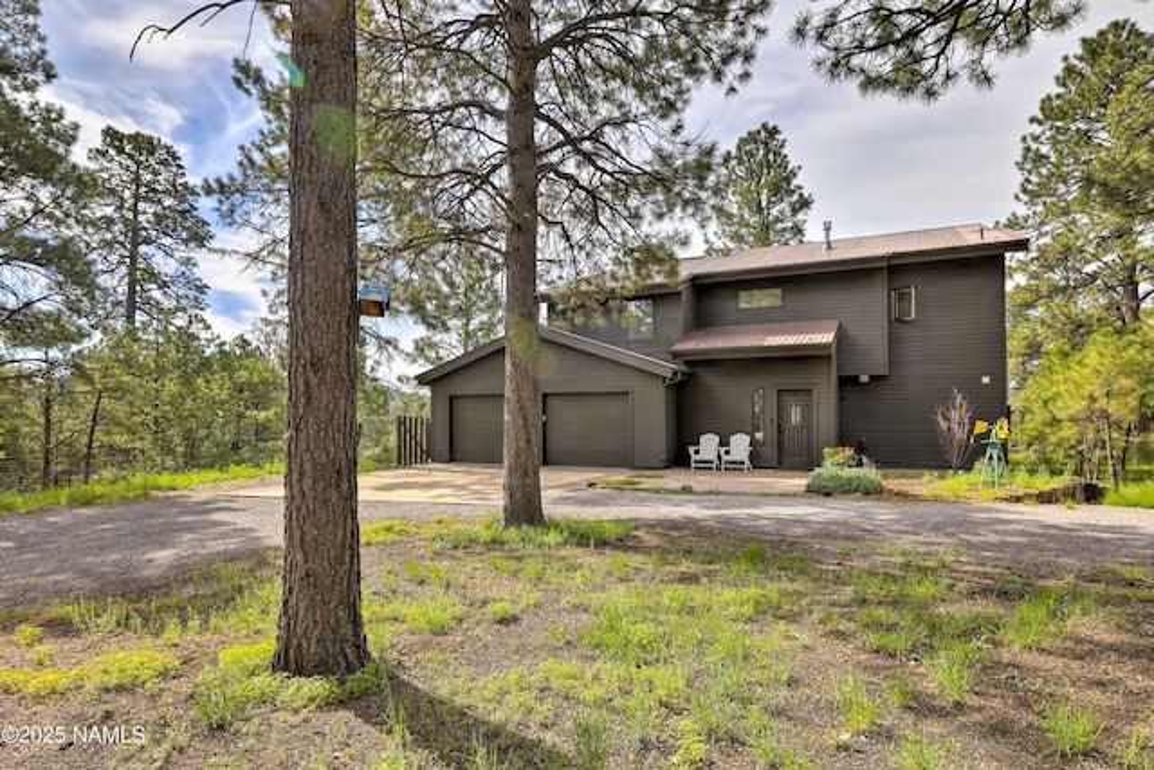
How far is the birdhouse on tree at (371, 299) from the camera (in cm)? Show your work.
Endpoints: (373, 283), (373, 317)
True size ≈ 19.2 cm
Apparent size = 317 − 283 = 34 px
Focal length ≈ 560 px
Depth = focal length × true size ÷ apparent size = 560 × 19.2 ÷ 34 = 316.2 cm
